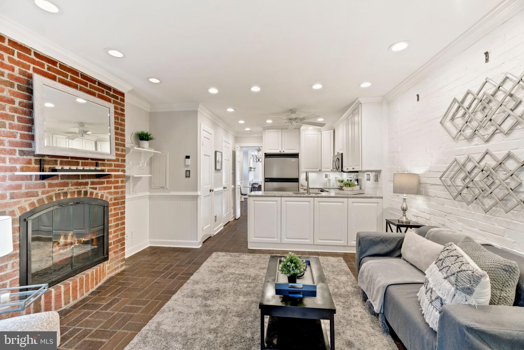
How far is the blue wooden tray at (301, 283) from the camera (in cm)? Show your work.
Opposite edges: (274, 285), (316, 285)
Actual span ≈ 29.3 cm
Span in pixels = 316 - 274 = 42 px
Focal length ≈ 230 px
Depth = focal length × actual span / span in pixels = 230 × 29.3 / 42 = 160.5 cm
